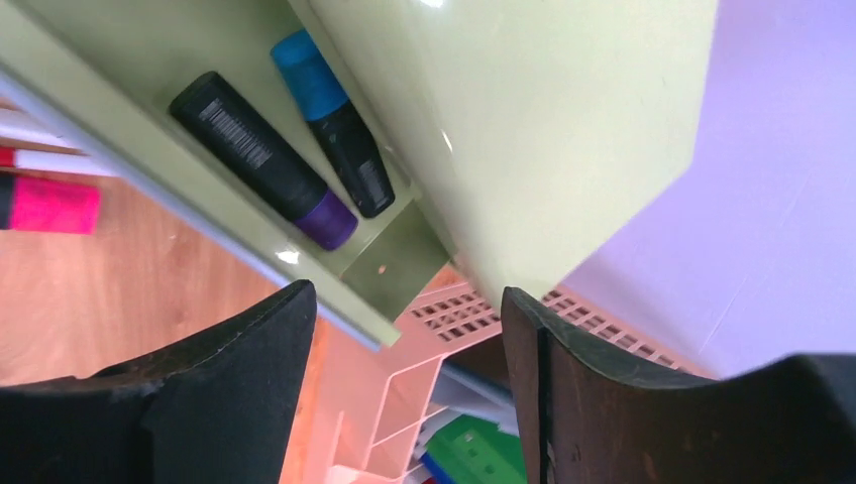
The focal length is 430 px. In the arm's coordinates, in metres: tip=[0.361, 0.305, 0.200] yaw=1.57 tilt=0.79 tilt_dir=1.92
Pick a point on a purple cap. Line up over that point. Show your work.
Purple cap: at (327, 222)
Where the gripper would land: (284, 200)
Offset right in the image ≈ 0.018 m
Offset up in the image ≈ -0.020 m
Image right, in the arm's axes = (cos(yaw), sin(yaw)) = (cos(1.57), sin(1.57)) = (0.001, 1.000)
Image up, in the arm's axes = (-sin(yaw), cos(yaw)) = (-1.000, 0.001)
Move = offset right × image right + offset up × image up = 0.018 × (0.001, 1.000) + (-0.020) × (-1.000, 0.001) = (0.020, 0.018) m
Target = tip + move = (0.361, 0.305) + (0.020, 0.018) = (0.381, 0.323) m
Length of the move = √(0.020² + 0.018²) = 0.027 m
Already lined up (within 0.02 m)? 0.027 ≥ 0.02, so no
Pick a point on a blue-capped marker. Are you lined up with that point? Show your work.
Blue-capped marker: at (332, 122)
Where the gripper would land: (284, 200)
Offset right in the image ≈ 0.031 m
Offset up in the image ≈ 0.028 m
Image right, in the arm's axes = (cos(yaw), sin(yaw)) = (cos(1.57), sin(1.57)) = (0.001, 1.000)
Image up, in the arm's axes = (-sin(yaw), cos(yaw)) = (-1.000, 0.001)
Move = offset right × image right + offset up × image up = 0.031 × (0.001, 1.000) + 0.028 × (-1.000, 0.001) = (-0.028, 0.031) m
Target = tip + move = (0.361, 0.305) + (-0.028, 0.031) = (0.333, 0.336) m
Length of the move = √((-0.028)² + 0.031²) = 0.042 m
Lined up (within 0.02 m)? 0.042 ≥ 0.02, so no
